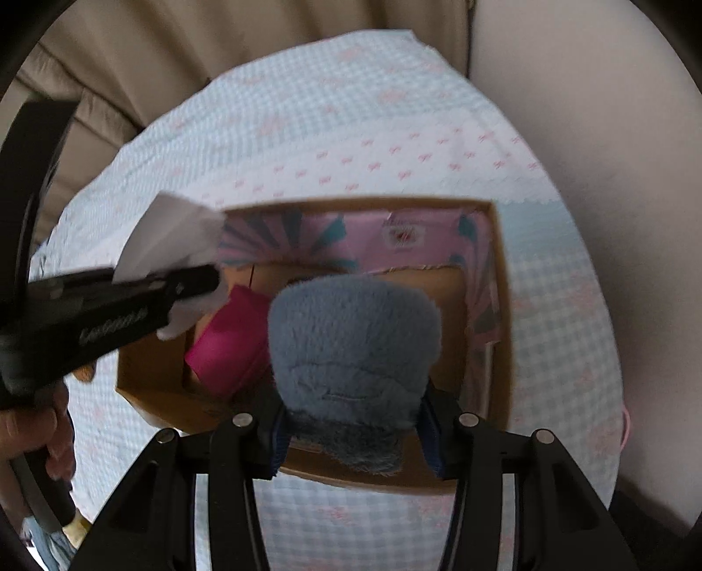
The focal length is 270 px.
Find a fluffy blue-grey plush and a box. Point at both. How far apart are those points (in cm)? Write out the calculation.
Fluffy blue-grey plush: pixel (355, 351), depth ≈ 8.5 cm
Box: pixel (500, 307), depth ≈ 13.6 cm
Offset across the image ≈ 8.3 cm
Depth offset = 13.6 − 8.5 = 5.1 cm
Total distance = √(offset across the image² + depth offset²) = √(8.3² + 5.1²) = 9.7 cm
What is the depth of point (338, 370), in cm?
8.5
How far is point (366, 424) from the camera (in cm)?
8.5
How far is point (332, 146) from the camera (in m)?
0.328
